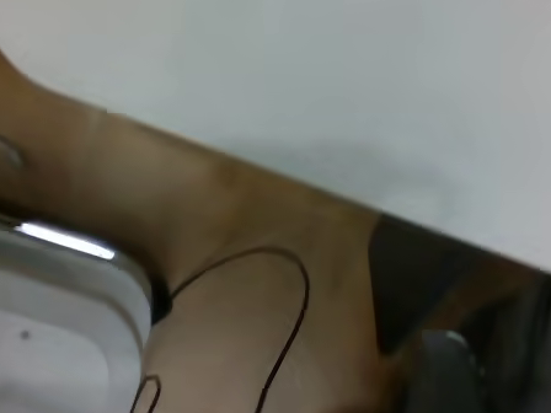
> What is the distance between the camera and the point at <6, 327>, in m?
It's 0.970 m away.
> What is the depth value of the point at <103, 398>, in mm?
Maybe 1002 mm.
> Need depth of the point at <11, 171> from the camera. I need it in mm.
Looks like 1147 mm.
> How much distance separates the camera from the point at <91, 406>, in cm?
About 100.4 cm.
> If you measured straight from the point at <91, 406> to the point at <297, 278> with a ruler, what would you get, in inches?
It's about 14.6 in.
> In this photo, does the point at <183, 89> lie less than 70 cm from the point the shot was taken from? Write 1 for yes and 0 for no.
1
